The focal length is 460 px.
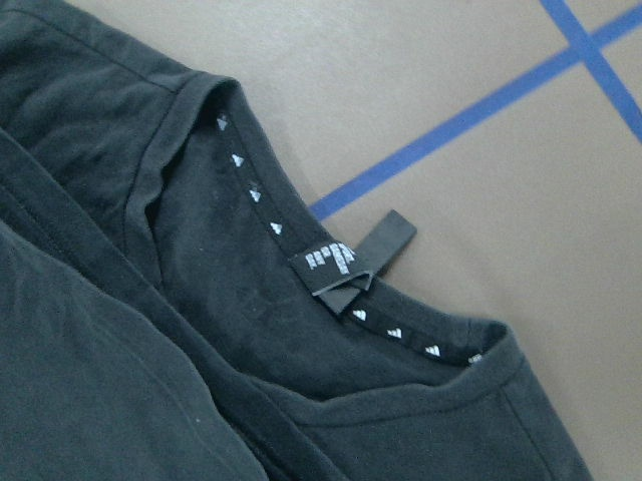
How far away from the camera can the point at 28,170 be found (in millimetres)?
227

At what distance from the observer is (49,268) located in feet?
0.751

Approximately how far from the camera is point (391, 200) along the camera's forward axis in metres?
0.228

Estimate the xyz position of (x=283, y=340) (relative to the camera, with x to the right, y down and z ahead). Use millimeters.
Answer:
(-19, 49, 222)

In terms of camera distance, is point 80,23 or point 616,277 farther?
point 80,23

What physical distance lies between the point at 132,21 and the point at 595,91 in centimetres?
23.8

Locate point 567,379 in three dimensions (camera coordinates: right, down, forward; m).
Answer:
(0.113, 0.065, 0.214)

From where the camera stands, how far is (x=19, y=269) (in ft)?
0.768

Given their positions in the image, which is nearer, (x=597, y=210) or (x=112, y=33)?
(x=597, y=210)

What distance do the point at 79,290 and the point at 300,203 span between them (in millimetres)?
117

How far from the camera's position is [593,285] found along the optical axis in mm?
215

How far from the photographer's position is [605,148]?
0.220 metres

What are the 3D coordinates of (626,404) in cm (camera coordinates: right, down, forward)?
(13.9, 7.6, 21.0)

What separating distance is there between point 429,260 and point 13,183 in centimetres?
20.8

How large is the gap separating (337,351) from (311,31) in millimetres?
162

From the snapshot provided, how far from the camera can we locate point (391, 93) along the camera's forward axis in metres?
0.232

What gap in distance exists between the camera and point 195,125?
0.766 feet

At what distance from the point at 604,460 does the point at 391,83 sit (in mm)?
203

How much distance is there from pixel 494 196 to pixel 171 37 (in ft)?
0.608

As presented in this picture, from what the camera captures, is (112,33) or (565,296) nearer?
(565,296)

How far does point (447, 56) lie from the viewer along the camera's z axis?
231 millimetres
